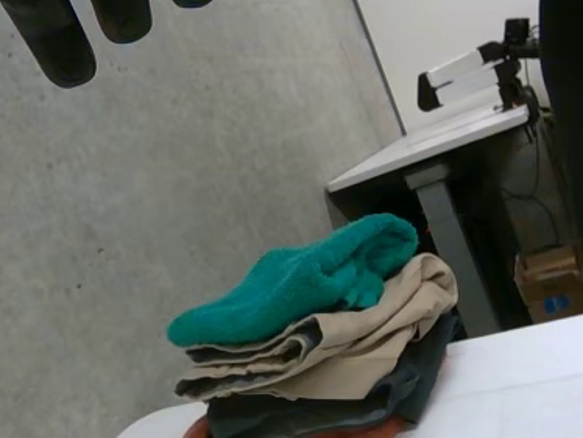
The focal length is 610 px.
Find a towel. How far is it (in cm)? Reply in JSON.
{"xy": [332, 354], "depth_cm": 51.0}
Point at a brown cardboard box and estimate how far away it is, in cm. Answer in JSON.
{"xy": [551, 282], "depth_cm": 175.4}
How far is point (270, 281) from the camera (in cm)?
64.6
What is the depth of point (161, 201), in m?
1.100
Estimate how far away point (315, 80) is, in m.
1.992
